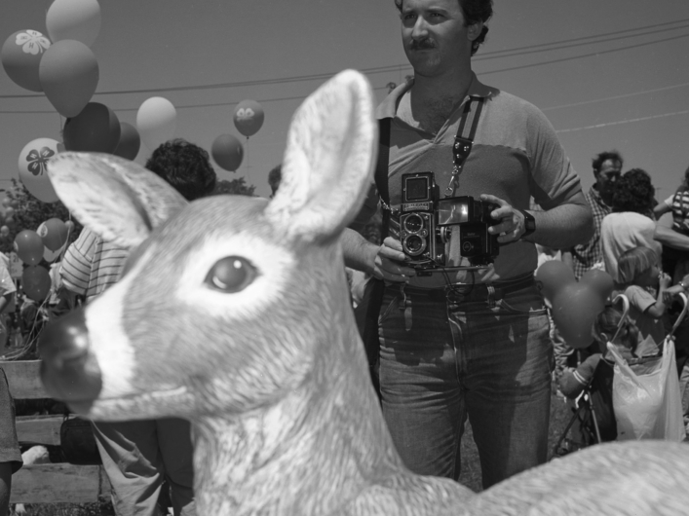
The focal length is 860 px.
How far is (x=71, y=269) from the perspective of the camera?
9.72 feet

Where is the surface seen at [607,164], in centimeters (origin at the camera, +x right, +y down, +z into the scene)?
(176, -63, 594)

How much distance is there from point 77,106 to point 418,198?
10.8 ft

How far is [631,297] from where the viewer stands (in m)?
4.14

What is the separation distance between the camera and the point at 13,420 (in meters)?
1.50

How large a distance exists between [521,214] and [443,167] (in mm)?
204

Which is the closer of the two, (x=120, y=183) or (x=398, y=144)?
(x=120, y=183)

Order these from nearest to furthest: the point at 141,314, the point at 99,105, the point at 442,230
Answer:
the point at 141,314 < the point at 442,230 < the point at 99,105

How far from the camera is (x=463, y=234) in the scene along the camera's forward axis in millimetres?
1663

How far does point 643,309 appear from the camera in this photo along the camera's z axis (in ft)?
13.5

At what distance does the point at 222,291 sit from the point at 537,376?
1250 millimetres

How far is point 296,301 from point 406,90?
134 centimetres

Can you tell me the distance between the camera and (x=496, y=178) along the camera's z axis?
1.82 metres

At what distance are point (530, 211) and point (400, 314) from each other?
35 cm

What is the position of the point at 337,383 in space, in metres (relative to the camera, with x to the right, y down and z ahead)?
(-0.01, 0.11, 0.73)

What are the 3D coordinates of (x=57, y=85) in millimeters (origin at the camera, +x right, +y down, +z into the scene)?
(-1458, -880, 4270)

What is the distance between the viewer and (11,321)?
31.2ft

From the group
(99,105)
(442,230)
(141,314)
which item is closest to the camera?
(141,314)

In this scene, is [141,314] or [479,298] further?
[479,298]

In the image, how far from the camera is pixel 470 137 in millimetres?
1805

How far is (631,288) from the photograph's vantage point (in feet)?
13.7

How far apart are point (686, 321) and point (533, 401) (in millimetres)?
3391

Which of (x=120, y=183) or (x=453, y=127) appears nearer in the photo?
(x=120, y=183)
